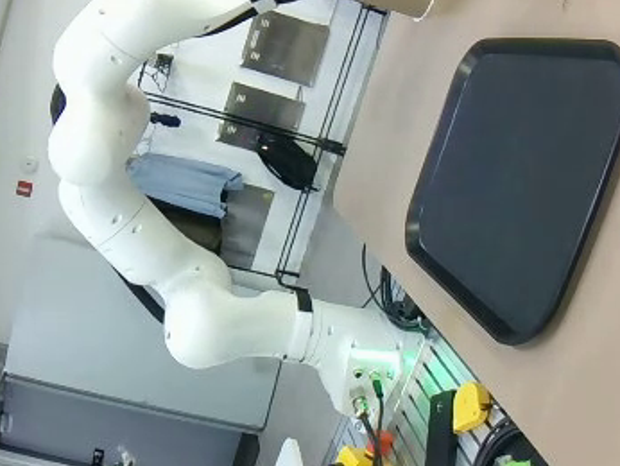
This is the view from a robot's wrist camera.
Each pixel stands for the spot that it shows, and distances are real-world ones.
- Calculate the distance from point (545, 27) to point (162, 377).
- 4.38 m.
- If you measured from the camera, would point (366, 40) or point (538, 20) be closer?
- Point (538, 20).
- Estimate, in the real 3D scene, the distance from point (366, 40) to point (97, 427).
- 3.44 m.
